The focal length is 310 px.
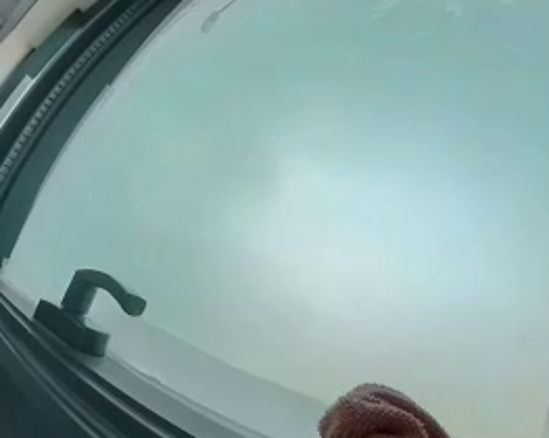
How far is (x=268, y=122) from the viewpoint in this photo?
0.326 m

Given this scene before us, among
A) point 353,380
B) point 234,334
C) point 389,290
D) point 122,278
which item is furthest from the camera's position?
point 122,278

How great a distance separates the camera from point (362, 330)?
17.5 centimetres

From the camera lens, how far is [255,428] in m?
0.171

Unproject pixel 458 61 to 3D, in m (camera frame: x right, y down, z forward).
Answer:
(0.159, -0.162, 0.271)

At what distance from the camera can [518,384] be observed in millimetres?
116

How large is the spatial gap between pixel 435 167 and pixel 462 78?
0.368 feet

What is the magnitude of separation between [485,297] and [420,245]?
0.054 m

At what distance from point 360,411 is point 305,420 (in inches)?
3.85

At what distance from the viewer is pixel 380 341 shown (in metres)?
0.166

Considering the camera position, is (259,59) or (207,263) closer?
(207,263)

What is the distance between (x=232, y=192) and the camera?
11.48 inches

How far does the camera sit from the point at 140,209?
350mm

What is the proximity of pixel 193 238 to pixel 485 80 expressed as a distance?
289 mm

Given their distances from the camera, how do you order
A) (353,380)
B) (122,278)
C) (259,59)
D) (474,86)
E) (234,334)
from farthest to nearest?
1. (259,59)
2. (122,278)
3. (474,86)
4. (234,334)
5. (353,380)

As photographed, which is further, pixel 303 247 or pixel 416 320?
pixel 303 247

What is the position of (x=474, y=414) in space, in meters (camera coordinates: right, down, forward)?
(0.102, 0.099, 0.120)

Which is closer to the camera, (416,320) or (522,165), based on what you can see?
(416,320)

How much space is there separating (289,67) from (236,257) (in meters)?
0.237

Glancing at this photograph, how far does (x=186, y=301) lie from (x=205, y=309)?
0.072 feet

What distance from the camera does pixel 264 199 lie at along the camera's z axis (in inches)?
10.62

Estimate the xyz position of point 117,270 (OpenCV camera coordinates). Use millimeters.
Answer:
(-156, 43, 318)

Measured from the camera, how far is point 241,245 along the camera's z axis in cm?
25.5
